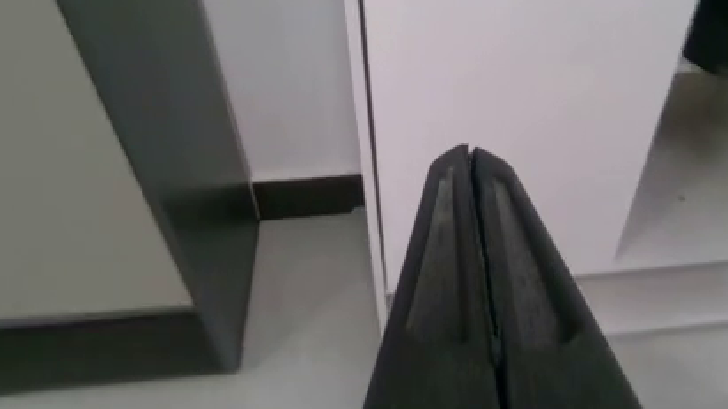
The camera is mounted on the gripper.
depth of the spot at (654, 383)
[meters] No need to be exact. 0.63 meters.
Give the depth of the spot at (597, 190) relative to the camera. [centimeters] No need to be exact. 49 centimeters.
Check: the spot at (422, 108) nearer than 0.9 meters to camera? Yes.
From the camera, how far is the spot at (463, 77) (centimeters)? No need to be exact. 40 centimeters.
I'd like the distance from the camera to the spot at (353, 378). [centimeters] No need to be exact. 67 centimeters.
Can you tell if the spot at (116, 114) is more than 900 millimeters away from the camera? No.
